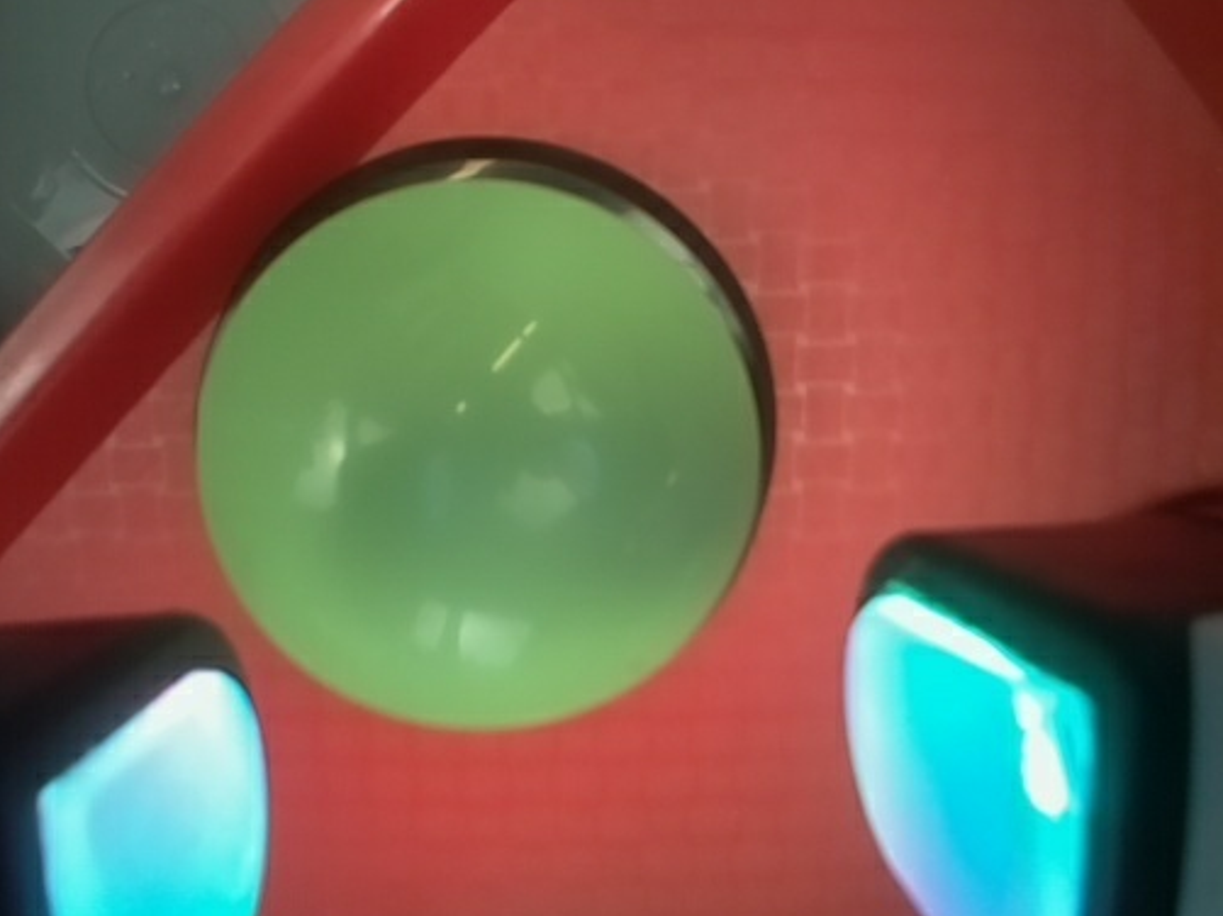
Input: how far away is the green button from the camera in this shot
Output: 3.8 inches or so.
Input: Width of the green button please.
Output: About 2.8 inches.
